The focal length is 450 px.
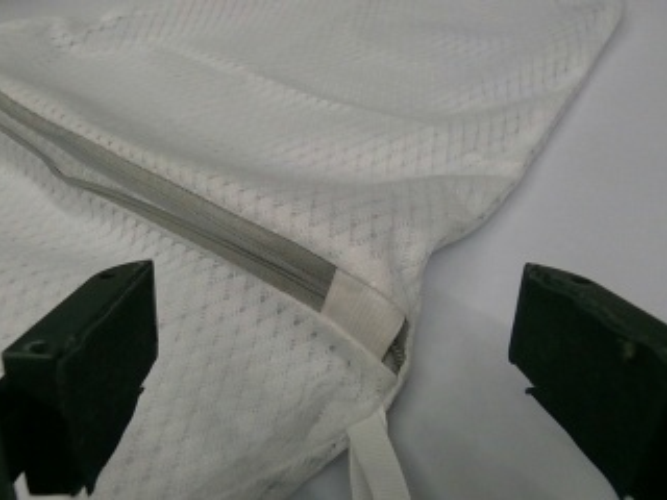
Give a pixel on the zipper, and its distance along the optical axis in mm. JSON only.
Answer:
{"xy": [213, 236], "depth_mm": 152}

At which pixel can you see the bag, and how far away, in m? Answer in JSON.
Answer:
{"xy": [265, 157], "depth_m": 0.195}

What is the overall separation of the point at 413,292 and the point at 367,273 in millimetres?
16

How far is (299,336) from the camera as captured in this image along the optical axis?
13.7 centimetres

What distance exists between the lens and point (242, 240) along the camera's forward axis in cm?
14.6

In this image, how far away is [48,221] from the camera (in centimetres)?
17.2

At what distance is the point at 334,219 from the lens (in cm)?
13.8

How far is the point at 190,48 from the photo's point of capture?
26.1 centimetres

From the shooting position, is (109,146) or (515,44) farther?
(515,44)

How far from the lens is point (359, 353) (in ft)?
0.42

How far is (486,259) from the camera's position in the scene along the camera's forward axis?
163 millimetres

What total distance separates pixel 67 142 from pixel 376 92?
0.478 ft

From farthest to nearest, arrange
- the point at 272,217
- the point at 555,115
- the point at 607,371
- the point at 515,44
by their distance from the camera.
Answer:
1. the point at 515,44
2. the point at 555,115
3. the point at 272,217
4. the point at 607,371

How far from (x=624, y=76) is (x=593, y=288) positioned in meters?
0.21

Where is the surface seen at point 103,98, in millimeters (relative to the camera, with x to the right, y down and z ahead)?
(-119, -78, 223)

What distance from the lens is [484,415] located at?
12.8 centimetres

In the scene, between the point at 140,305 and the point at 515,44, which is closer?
the point at 140,305

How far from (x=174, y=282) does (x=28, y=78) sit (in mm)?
179

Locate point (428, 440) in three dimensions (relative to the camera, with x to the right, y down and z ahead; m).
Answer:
(0.025, 0.051, 0.123)
